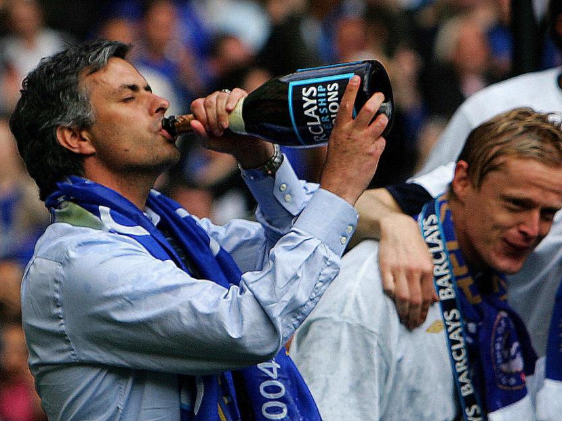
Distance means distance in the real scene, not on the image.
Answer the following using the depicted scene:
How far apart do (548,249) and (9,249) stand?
7.21 metres

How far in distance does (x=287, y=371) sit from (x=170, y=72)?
989 cm

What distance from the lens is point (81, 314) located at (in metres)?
4.84

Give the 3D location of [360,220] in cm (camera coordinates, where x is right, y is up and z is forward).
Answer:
(24, -3, 633)

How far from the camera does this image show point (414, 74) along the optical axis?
1505 centimetres

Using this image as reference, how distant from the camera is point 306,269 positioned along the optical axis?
186 inches

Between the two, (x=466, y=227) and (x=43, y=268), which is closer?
(x=43, y=268)

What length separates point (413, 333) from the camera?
19.1ft

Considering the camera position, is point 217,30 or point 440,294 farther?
point 217,30

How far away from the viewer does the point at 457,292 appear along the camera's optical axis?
6020mm

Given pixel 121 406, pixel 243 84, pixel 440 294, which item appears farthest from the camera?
pixel 243 84

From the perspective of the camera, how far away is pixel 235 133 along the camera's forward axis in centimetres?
553

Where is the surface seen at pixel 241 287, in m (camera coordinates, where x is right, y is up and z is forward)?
(-0.09, -0.17, 4.80)

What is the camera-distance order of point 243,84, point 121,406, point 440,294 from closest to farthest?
point 121,406, point 440,294, point 243,84

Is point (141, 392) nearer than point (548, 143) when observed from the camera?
Yes

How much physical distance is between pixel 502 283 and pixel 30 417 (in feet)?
19.8

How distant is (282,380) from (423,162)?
869cm

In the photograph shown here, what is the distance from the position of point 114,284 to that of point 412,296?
126 centimetres

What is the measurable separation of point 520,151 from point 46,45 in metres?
9.34

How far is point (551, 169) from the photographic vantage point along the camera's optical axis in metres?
5.95

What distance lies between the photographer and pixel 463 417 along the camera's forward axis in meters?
5.89

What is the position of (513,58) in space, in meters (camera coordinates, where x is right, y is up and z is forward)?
(0.89, 0.59, 8.13)

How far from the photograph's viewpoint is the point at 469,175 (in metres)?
6.16
